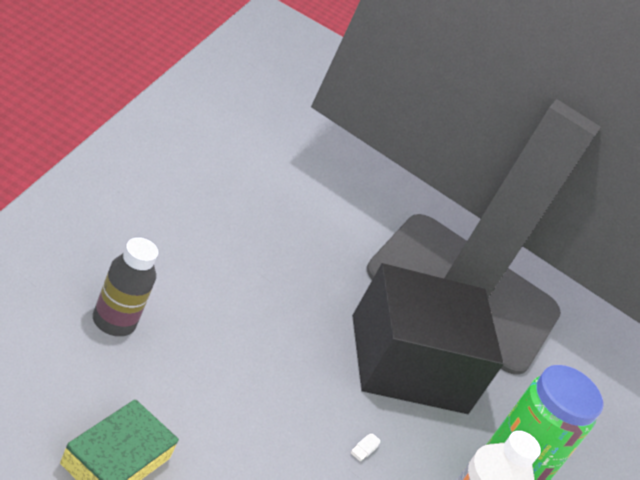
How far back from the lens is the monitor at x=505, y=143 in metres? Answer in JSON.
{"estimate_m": 1.32}

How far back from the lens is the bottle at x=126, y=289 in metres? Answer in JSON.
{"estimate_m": 1.13}

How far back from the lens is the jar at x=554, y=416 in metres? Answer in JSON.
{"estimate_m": 1.12}

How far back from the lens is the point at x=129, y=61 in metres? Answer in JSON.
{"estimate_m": 2.85}

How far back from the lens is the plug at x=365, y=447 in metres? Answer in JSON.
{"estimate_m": 1.18}

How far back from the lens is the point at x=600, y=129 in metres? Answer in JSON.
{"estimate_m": 1.27}

